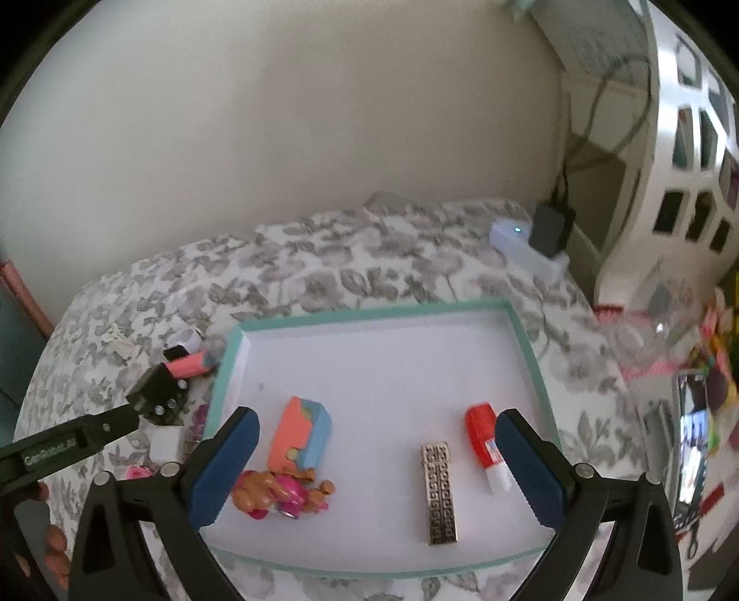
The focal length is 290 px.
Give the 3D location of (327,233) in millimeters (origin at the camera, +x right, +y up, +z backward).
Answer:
(-76, 148, -440)

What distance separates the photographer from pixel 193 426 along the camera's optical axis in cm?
24.9

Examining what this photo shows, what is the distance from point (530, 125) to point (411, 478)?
0.580m

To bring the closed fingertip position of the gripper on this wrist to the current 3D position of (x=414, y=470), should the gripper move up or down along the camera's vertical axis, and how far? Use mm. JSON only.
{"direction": "down", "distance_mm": 79}

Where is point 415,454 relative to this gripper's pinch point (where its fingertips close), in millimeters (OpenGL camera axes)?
(32, -68, -84)

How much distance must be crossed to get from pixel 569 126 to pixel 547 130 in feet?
0.159

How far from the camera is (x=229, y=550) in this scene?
0.541ft

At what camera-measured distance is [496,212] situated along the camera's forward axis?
43.6 cm

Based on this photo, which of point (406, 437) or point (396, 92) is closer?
point (406, 437)

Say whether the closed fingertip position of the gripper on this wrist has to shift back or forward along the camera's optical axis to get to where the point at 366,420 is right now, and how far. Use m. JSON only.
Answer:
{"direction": "forward", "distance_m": 0.108}

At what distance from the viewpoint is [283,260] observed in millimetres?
407

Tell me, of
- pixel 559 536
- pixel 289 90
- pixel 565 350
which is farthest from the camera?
pixel 289 90

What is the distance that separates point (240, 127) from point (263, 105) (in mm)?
60

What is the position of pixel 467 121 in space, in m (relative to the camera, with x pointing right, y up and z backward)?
(0.163, 0.357, -0.386)

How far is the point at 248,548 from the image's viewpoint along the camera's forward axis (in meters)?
0.167

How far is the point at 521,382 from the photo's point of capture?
24.0cm

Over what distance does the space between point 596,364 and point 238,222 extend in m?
0.641

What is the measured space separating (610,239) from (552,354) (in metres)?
0.233

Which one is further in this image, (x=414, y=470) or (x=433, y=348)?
(x=433, y=348)

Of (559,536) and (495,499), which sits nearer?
(559,536)

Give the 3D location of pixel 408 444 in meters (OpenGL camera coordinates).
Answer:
(0.028, -0.098, -0.220)

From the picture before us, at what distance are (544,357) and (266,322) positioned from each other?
0.295 meters

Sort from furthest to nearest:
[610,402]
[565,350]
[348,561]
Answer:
[565,350], [610,402], [348,561]

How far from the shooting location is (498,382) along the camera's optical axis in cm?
24.4

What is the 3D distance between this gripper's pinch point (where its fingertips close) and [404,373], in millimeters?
137

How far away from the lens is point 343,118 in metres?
0.389

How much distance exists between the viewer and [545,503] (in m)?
0.060
